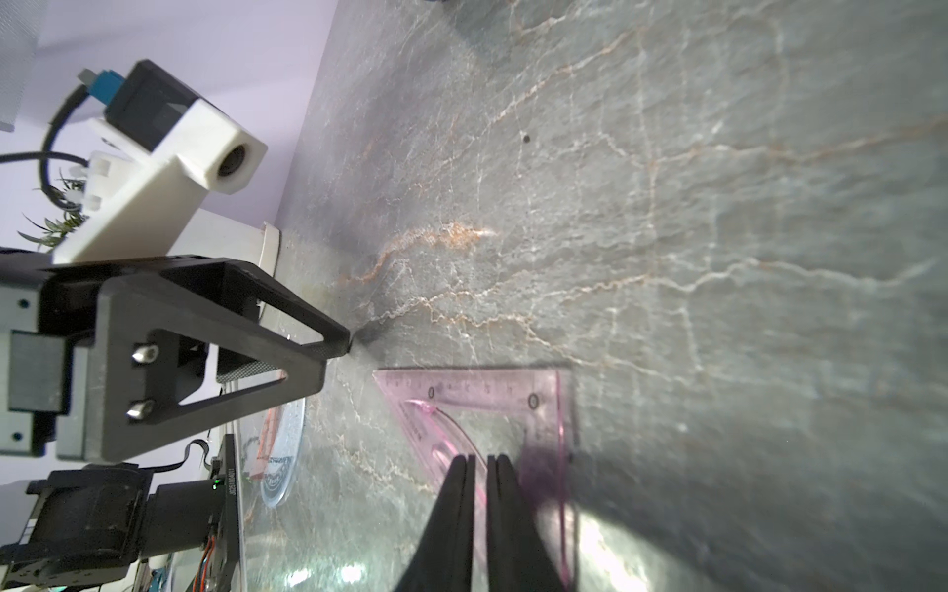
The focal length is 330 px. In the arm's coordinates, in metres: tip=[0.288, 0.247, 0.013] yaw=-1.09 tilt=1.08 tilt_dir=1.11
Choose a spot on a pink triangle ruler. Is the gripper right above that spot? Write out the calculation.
Pink triangle ruler: at (492, 405)
Spot straight below the gripper: (504, 472)
Offset right in the picture ≈ -0.004 m
Offset up in the picture ≈ 0.018 m
Picture right, in the arm's axes = (cos(yaw), sin(yaw)) = (cos(-1.09), sin(-1.09)) = (0.462, -0.887)
Picture up, in the arm's axes = (-sin(yaw), cos(yaw)) = (0.887, 0.462)
Move = offset right × picture right + offset up × picture up = -0.004 × (0.462, -0.887) + 0.018 × (0.887, 0.462) = (0.014, 0.012) m
Goal = tip + move = (0.288, 0.247) + (0.014, 0.012) = (0.302, 0.259) m
Distance to move = √(0.014² + 0.012²) = 0.018 m
Lined up (within 0.02 m)? 0.018 < 0.02, so yes
